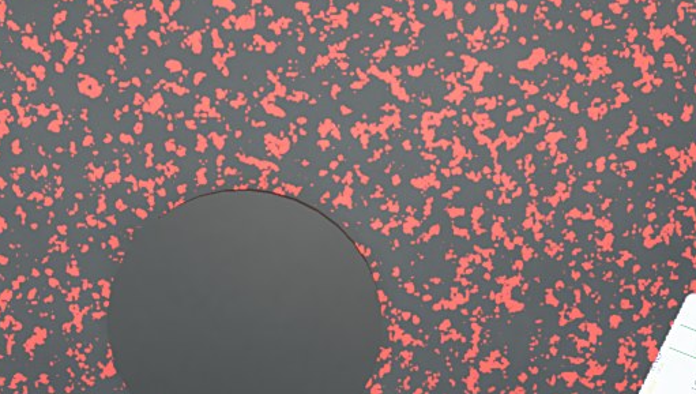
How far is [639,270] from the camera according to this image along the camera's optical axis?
263 mm

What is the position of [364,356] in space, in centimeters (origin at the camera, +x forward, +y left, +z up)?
(26.4, -0.6, -5.7)

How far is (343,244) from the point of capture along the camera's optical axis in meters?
0.26

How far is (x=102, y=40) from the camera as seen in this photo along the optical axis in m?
0.25

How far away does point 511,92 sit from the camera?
0.823ft

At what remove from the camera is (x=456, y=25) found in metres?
0.25

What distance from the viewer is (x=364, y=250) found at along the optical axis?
261 millimetres

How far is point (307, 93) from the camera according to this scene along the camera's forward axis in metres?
0.25

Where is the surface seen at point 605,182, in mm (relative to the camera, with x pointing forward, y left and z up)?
(257, -91, 5)

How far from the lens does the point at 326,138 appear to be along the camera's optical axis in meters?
0.25
